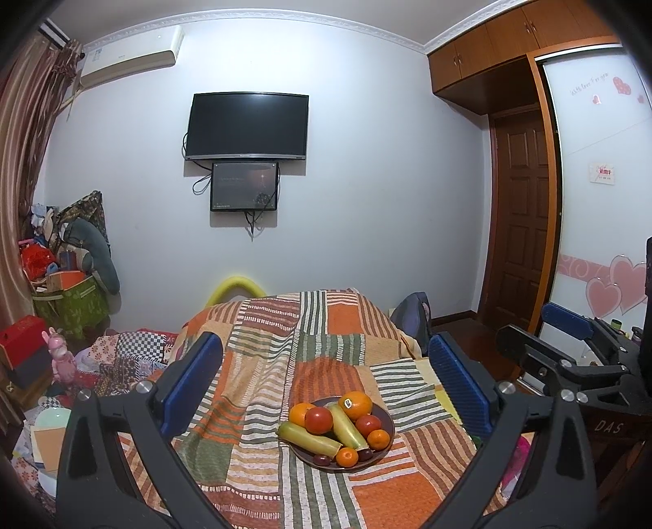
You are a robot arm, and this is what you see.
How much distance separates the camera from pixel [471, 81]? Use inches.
about 48.3 in

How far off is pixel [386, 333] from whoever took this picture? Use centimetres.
about 77.9 cm

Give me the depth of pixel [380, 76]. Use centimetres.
about 144.5 cm

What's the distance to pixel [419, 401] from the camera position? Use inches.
about 17.9 in

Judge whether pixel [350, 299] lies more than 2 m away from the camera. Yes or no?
no

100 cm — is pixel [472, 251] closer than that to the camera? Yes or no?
no

